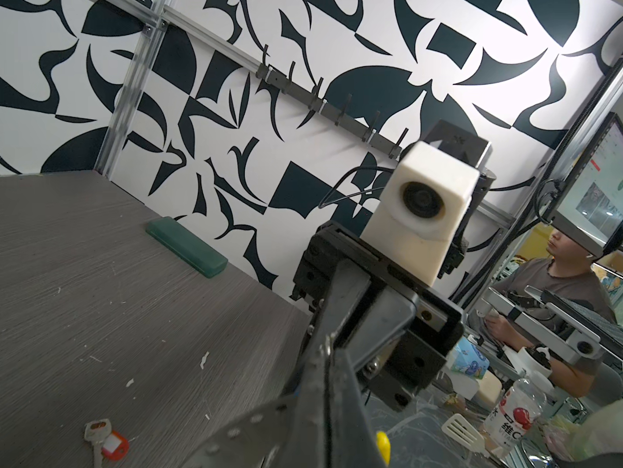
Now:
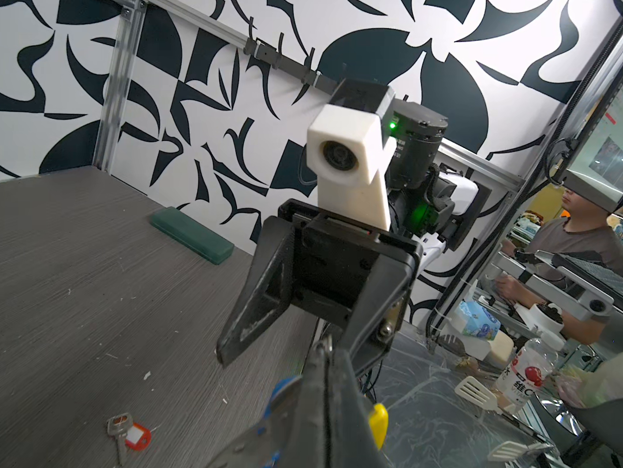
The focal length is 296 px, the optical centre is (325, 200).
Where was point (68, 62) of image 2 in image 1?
[86, 70]
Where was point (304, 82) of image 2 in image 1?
[311, 109]
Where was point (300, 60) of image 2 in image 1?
[308, 88]
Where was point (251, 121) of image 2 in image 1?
[256, 140]
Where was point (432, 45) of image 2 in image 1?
[432, 86]
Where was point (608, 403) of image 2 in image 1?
[596, 457]
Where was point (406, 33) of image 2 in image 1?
[408, 73]
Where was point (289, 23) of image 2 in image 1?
[301, 53]
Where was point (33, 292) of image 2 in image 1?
[22, 287]
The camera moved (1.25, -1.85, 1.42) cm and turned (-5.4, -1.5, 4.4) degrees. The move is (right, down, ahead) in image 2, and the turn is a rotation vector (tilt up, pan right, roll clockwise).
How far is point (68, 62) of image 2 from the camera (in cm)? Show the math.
In image 1: (86, 70)
Lens distortion: small, but non-square pixels can throw off triangulation
Depth ≈ 65.9 cm
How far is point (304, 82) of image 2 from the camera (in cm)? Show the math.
In image 1: (311, 109)
Lens distortion: small, but non-square pixels can throw off triangulation
Depth ≈ 69.4 cm
